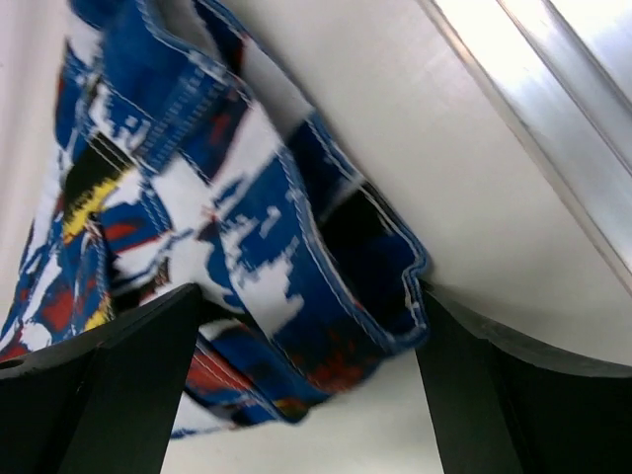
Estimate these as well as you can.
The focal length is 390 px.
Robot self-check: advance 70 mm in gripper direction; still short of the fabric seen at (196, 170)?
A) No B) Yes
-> A
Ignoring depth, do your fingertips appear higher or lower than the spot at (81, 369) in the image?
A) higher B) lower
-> A
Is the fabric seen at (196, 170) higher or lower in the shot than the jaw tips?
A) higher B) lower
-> A
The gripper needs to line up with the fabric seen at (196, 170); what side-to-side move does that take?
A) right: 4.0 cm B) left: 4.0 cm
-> B
